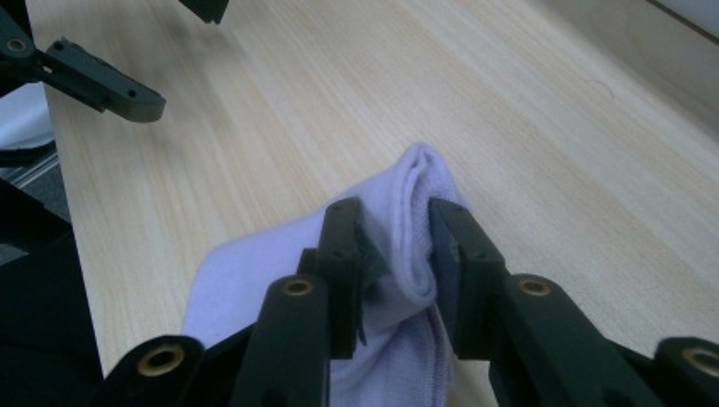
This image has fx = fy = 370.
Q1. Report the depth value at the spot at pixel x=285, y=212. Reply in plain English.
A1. The depth is 15 cm.

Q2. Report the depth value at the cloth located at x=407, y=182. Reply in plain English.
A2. The depth is 10 cm.

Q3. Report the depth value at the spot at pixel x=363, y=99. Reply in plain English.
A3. The depth is 17 cm.

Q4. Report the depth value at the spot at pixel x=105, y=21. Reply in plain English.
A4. The depth is 24 cm.

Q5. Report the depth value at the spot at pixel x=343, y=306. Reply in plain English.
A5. The depth is 7 cm.

